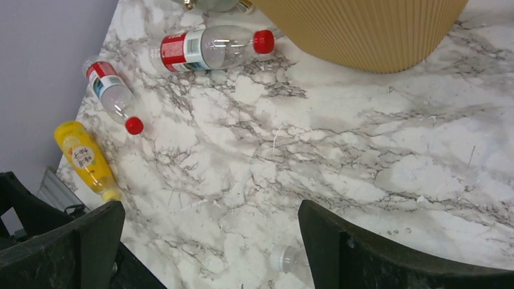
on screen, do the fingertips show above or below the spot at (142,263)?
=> above
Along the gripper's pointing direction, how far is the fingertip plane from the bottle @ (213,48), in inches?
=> 13.7 in
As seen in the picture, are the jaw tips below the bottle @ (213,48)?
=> yes
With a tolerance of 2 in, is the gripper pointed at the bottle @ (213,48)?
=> no
